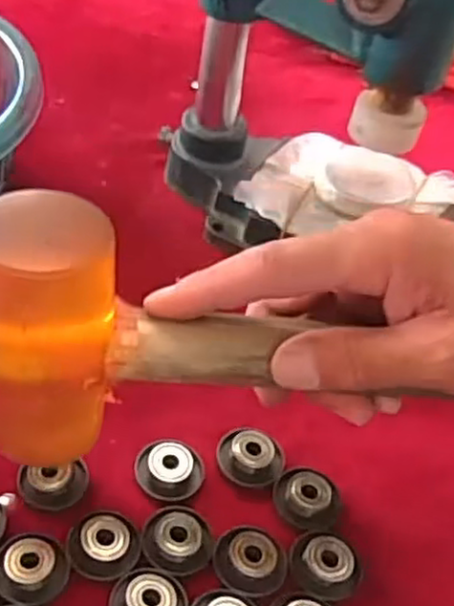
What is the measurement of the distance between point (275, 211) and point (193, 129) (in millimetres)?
84

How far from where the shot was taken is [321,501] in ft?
1.097

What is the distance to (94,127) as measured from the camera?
0.541m

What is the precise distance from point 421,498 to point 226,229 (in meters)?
0.202

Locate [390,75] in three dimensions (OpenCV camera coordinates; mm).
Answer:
(82, -114, 391)

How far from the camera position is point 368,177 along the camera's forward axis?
454 mm

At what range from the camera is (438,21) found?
0.369 metres

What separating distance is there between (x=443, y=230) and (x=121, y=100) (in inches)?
14.97

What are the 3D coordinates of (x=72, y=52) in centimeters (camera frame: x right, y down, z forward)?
(-13.3, -20.8, 61.2)

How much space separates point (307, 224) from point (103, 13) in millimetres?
345

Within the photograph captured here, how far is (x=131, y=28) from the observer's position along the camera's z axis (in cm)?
65.1

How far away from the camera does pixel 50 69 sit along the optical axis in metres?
0.583

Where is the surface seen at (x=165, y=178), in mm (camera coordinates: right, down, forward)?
(-45, -84, 499)

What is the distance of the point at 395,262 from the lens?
9.92 inches

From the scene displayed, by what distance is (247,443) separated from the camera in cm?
35.0

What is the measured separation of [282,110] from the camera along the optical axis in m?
0.600
